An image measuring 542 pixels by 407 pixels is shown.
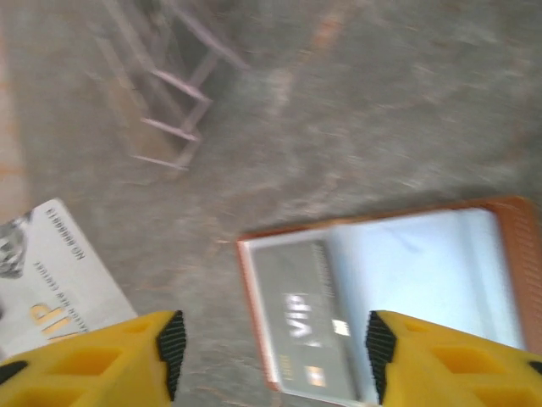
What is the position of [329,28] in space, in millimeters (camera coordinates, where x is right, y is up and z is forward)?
(27, 85, 162)

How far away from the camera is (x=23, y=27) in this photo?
1.383ft

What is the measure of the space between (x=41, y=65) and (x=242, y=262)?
14.94 inches

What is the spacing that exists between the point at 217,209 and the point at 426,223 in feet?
0.467

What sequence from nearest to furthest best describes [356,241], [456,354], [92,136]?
[456,354], [356,241], [92,136]

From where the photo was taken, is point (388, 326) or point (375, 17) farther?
point (375, 17)

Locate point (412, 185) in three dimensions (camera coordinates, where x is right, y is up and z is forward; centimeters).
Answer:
(6.2, 0.7, 14.9)

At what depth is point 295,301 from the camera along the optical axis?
0.186m

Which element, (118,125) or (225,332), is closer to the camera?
(225,332)

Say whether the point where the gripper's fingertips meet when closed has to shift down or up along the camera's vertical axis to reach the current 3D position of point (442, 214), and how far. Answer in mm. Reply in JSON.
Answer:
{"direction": "up", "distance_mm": 30}

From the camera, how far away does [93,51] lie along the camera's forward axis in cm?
31.5

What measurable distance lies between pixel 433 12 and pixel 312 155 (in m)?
0.082

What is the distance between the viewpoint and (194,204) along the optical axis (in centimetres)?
25.0

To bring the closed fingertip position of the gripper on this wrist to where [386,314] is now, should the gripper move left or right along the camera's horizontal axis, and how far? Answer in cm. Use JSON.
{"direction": "right", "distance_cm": 2.8}

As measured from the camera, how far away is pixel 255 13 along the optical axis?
189 mm

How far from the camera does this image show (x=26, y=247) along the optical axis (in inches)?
4.90

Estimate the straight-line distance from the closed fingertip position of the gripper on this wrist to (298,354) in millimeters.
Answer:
111

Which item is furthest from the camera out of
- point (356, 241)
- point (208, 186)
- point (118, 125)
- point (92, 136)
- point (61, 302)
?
point (92, 136)

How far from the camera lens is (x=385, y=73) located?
148 millimetres

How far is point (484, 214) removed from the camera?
0.416 ft

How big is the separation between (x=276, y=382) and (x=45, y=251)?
0.156 metres

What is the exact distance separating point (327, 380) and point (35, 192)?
1.657 ft

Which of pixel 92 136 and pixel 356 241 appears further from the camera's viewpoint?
pixel 92 136

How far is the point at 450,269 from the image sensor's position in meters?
0.134

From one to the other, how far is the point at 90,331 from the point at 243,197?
0.113 metres

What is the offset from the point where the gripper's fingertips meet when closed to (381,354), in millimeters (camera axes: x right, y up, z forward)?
(27, -3, -11)

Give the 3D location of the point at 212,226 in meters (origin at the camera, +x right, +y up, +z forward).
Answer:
(-0.045, -0.019, 0.241)
